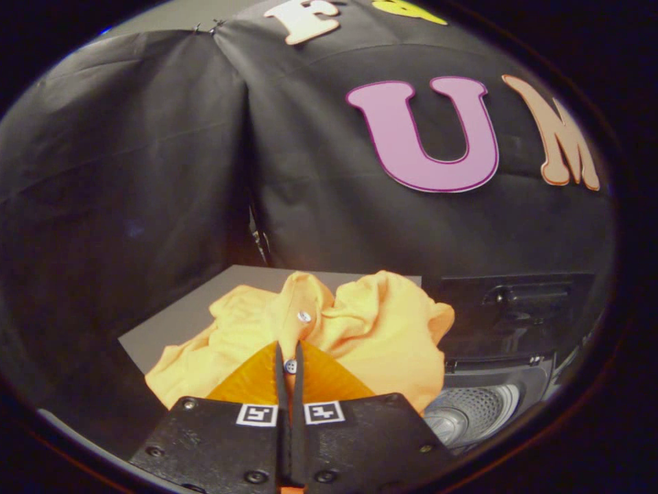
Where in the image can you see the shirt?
[384,329]

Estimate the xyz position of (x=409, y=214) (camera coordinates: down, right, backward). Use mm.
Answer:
(-82, 178, -468)

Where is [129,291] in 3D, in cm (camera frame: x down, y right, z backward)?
(10.4, -41.0, -32.3)

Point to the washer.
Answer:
[486,405]

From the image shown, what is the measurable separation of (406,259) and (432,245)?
0.076 meters

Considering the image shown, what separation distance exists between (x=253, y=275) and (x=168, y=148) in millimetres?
379

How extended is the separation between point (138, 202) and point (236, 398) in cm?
46.4

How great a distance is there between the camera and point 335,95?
1.282ft

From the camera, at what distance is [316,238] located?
23.33 inches

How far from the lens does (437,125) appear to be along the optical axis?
1.117ft

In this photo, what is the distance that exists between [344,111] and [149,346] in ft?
2.030

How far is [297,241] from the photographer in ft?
2.033

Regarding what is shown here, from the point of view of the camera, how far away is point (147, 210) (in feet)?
1.127

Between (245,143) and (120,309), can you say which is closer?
(120,309)

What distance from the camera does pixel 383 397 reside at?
67 millimetres

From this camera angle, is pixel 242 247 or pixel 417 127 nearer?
pixel 417 127

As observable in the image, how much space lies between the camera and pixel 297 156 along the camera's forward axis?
503mm

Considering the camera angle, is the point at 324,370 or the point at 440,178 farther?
the point at 440,178

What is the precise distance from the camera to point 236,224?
1.705ft
